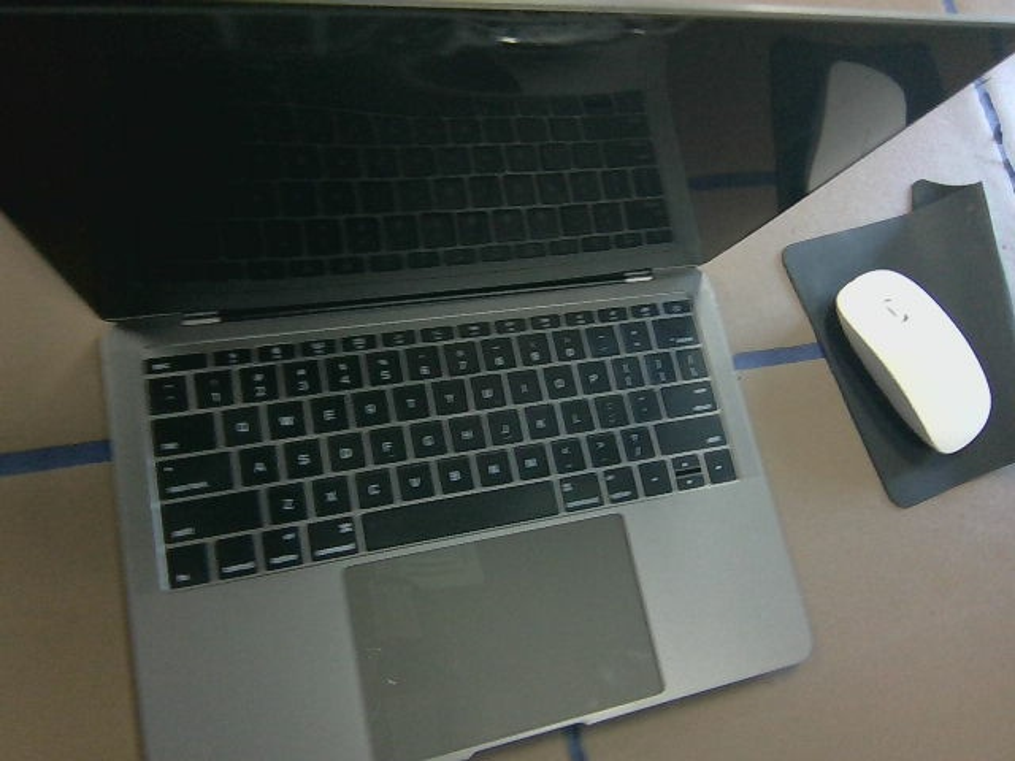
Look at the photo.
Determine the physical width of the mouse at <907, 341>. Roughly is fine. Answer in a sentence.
The mouse at <907, 341> is approximately 6 centimetres in width.
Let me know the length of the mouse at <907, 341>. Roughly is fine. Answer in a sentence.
In real life, the mouse at <907, 341> is about 11 centimetres long.
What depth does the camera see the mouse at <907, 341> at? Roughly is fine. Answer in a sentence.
Seen from the camera, the mouse at <907, 341> lies at a depth of 41 centimetres.
